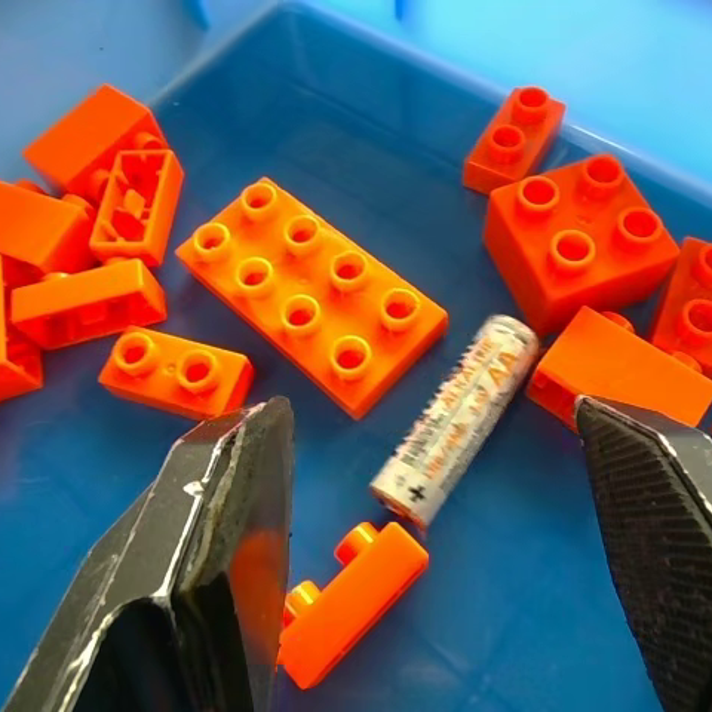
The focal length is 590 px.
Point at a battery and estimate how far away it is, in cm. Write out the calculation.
Position in the image: (426, 466)
Endpoints: (394, 512), (520, 323)
Size in pixels = sqrt((520 - 394)**2 + (512 - 323)**2) = 227 px
Actual size ~ 4.8 cm
Depth = focal length * actual size / size in pixels = 590 * 4.8 / 227 = 12.5 cm
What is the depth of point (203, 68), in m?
0.18
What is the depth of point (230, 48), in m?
0.18
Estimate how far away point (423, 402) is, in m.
0.13
